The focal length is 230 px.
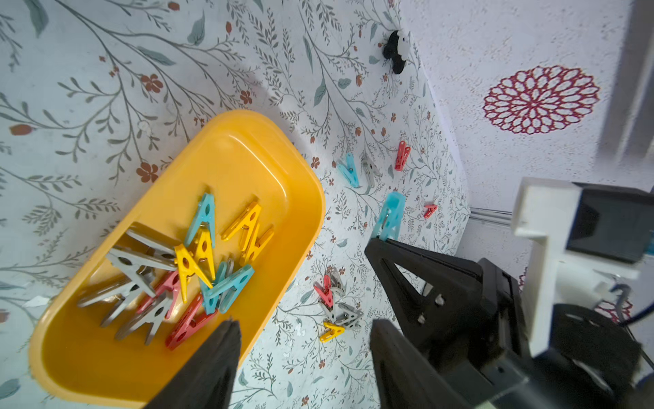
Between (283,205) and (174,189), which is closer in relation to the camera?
(174,189)

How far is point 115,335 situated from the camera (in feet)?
0.68

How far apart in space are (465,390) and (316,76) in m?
0.34

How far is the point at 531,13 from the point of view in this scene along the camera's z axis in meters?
0.36

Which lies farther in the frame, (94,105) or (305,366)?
(305,366)

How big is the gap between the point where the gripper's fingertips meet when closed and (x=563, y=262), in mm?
126

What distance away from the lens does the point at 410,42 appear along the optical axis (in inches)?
17.62

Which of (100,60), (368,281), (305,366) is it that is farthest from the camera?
(368,281)

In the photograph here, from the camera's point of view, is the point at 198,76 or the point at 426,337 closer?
the point at 426,337

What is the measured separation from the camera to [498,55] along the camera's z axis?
43.2 cm

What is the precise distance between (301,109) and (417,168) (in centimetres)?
35.3

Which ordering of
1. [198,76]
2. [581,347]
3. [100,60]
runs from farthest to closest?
1. [198,76]
2. [100,60]
3. [581,347]

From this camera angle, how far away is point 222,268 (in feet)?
0.86

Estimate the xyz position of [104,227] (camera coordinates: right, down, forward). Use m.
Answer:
(-0.181, 0.020, 0.200)

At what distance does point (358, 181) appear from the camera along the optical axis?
15.42 inches

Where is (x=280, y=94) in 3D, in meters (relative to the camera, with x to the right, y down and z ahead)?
(-0.038, -0.128, 0.289)

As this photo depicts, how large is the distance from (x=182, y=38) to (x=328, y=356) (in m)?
0.50

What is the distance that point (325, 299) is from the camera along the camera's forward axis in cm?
38.8

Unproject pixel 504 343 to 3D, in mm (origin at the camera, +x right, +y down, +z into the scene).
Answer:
(102, 69, 119)

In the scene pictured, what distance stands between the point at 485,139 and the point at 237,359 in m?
0.75

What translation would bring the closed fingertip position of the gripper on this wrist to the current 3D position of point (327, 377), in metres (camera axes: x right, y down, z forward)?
(0.033, 0.270, 0.351)

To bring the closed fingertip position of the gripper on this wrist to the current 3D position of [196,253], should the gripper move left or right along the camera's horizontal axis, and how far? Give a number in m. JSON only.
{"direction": "left", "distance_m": 0.118}

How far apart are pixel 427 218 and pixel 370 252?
0.52m

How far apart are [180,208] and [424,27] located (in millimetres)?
537

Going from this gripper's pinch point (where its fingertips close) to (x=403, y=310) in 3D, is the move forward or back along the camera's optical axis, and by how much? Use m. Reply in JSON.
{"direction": "forward", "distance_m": 0.071}

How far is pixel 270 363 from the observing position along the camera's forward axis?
1.139ft

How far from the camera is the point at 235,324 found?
89mm
